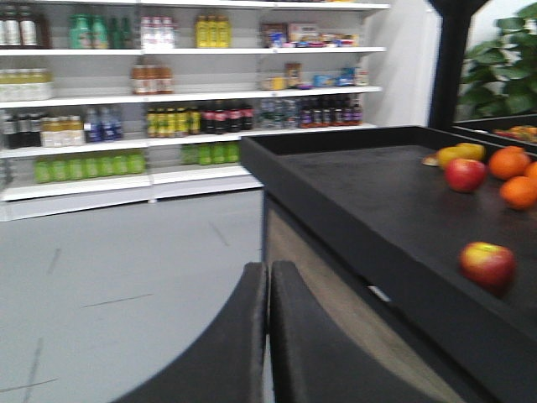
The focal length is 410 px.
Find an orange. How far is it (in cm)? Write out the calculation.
Location: (518, 191)
Opposite edges: (518, 176), (518, 209)
Size in the image = 209 - 176 = 33 px
True size ≈ 7.5 cm
Depth = focal length · true size / size in the image = 410 · 7.5 / 33 = 93.2 cm
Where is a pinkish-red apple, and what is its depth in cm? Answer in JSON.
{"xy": [487, 264], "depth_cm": 58.3}
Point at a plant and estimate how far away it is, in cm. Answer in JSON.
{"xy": [500, 66], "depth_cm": 272.5}
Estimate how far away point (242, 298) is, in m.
0.093
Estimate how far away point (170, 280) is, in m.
1.940
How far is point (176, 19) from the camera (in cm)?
292.2
